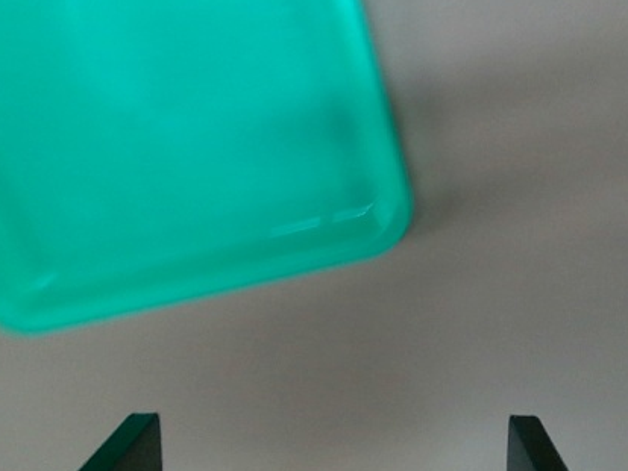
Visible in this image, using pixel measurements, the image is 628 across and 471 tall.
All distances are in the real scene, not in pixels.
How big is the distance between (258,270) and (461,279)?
15.4cm

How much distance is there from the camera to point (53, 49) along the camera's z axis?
1.346 feet

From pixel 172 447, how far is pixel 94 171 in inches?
10.02

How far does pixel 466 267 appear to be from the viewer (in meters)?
0.441

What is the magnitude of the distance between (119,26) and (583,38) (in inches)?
12.20

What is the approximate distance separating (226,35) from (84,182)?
15.5cm

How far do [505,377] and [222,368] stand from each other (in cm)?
23.4

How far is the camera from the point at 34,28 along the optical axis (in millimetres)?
406

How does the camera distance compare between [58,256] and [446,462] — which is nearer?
[58,256]

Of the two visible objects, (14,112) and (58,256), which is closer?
(14,112)

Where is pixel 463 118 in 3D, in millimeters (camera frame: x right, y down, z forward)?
(104, -81, 397)

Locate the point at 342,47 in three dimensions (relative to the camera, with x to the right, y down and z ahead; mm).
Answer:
(19, -125, 384)

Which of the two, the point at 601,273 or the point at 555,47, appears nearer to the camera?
the point at 555,47

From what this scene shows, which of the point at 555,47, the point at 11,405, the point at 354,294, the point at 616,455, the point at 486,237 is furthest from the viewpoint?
the point at 11,405

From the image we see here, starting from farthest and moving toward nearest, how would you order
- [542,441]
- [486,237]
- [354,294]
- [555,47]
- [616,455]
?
1. [616,455]
2. [354,294]
3. [486,237]
4. [555,47]
5. [542,441]

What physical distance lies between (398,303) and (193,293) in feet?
0.507

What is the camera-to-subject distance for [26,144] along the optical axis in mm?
441

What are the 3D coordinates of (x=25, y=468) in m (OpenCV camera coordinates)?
(-0.259, 0.210, 0.567)

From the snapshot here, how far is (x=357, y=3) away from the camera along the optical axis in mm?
350

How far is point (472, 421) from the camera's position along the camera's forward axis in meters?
0.496

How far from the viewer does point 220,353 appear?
49.5 cm

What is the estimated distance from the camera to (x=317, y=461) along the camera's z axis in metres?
0.529

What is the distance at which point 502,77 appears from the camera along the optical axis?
1.258 feet
